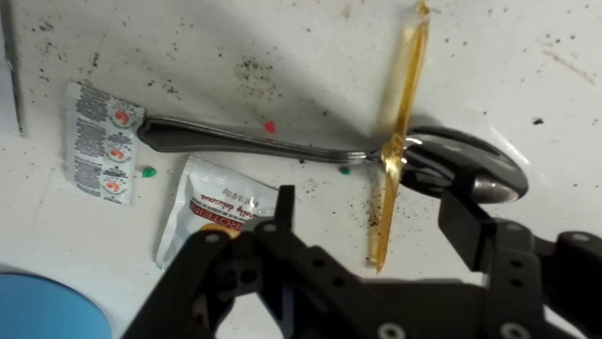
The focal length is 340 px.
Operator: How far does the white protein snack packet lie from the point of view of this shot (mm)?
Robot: 202 mm
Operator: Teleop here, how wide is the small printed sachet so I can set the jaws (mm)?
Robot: 39 mm
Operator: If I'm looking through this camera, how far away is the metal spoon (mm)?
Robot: 157 mm
